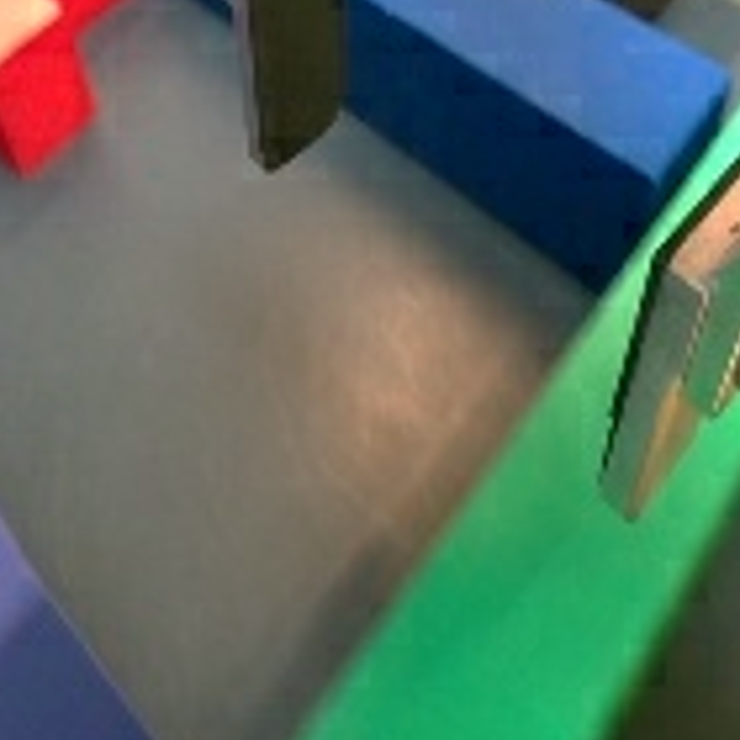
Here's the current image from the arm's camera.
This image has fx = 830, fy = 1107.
The z-distance from the camera to the point at (161,457) is 21.3 centimetres.
The range from the camera to the point at (182,515) is 20.5 centimetres.
The depth offset of the point at (13,229) relative to the point at (732,214) is 14.7 centimetres.
The z-distance from the camera to the point at (309,303) is 23.3 centimetres.
By my estimate, the point at (642,13) is 26.7 centimetres from the camera.
The camera is separated from the point at (367,483) by 20.4 centimetres.
In the real scene, the point at (161,457) and the point at (182,515) are separated by 1.5 centimetres, point to point.
